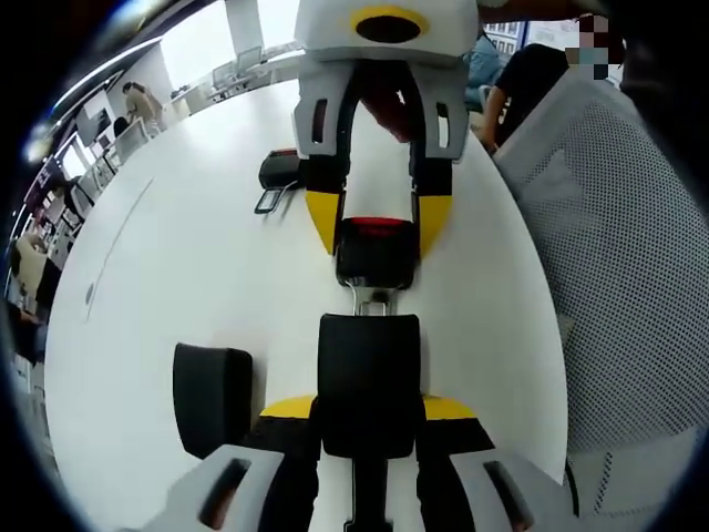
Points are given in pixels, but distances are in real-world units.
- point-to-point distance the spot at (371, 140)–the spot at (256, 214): 16 centimetres
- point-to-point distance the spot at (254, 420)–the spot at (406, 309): 12 centimetres
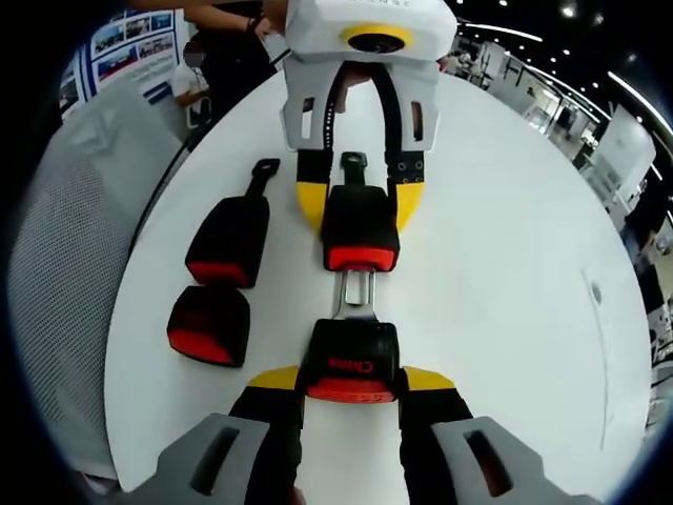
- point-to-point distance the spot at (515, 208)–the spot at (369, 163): 21 centimetres
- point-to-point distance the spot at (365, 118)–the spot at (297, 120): 26 centimetres
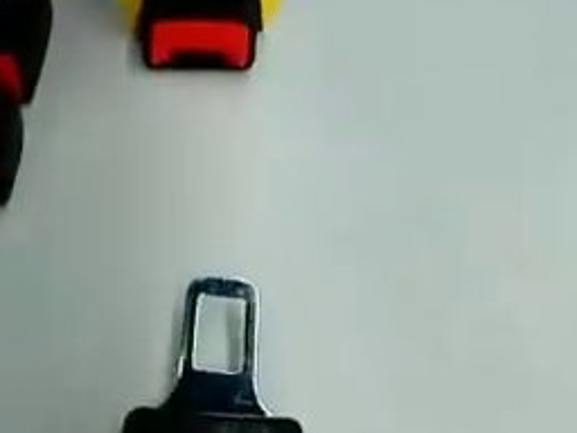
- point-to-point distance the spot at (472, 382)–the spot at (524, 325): 4 centimetres
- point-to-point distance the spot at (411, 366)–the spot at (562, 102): 24 centimetres
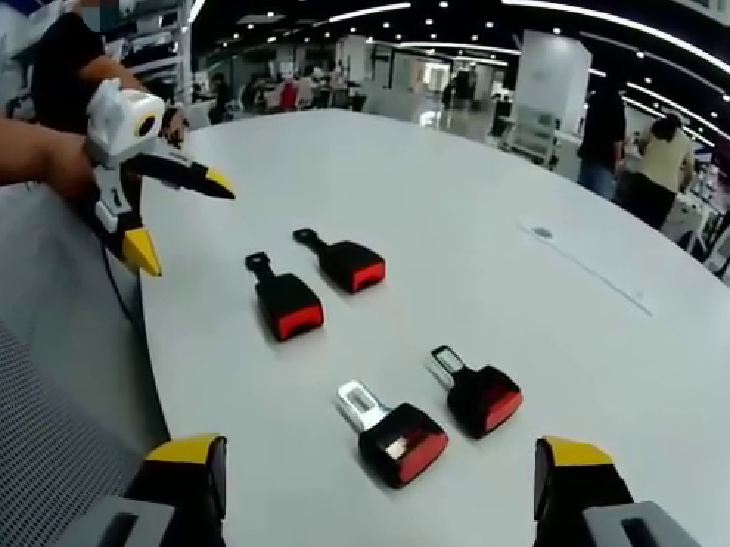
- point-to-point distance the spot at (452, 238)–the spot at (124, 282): 49 centimetres
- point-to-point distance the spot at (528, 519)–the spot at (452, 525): 6 centimetres
